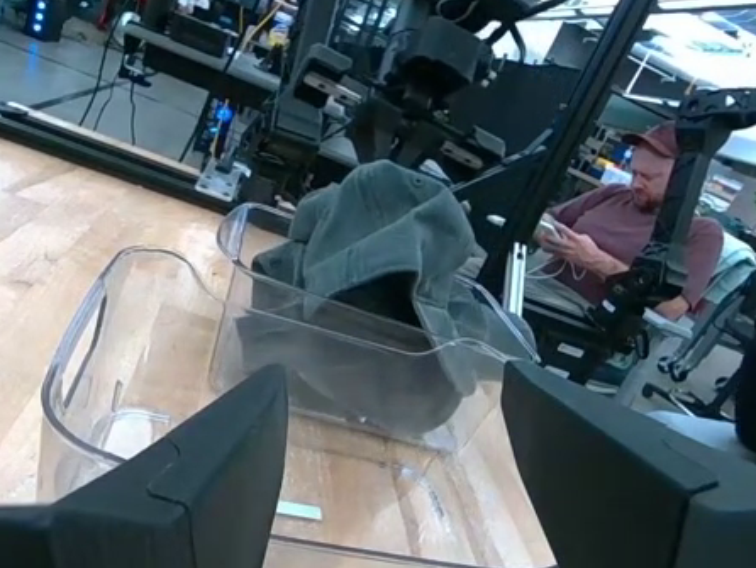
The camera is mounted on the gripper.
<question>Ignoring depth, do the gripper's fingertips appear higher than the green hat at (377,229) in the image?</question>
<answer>no</answer>
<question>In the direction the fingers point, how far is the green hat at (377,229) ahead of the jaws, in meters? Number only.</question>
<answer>0.252</answer>
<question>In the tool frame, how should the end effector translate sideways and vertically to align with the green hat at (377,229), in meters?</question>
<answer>right: 0.014, then down: 0.033</answer>
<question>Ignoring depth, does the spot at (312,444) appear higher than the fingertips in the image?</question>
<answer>no</answer>
